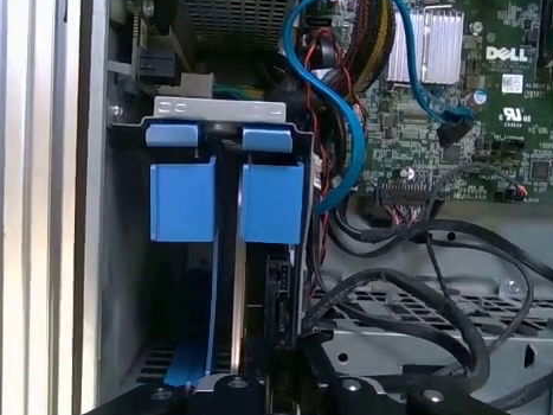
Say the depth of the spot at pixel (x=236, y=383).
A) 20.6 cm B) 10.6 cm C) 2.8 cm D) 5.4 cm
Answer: B
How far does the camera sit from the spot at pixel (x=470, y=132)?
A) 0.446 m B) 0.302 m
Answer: B
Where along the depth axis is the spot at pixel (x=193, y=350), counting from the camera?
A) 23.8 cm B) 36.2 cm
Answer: A
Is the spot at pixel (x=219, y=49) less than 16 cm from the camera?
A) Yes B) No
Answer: B
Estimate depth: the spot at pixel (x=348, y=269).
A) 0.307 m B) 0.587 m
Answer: A
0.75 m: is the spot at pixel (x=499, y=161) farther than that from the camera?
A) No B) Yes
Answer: A
